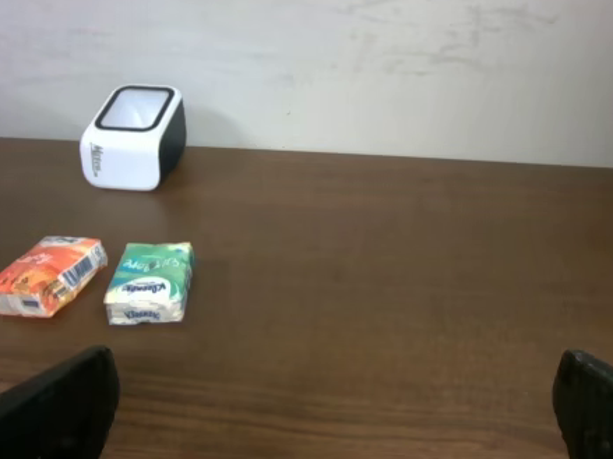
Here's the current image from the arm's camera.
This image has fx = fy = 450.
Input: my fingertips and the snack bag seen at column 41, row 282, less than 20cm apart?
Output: No
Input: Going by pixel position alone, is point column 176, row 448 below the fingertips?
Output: Yes
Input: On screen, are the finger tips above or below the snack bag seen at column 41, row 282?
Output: Below
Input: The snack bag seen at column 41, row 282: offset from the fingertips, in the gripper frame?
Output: Left 21.5cm, then down 11.6cm, then forward 20.2cm
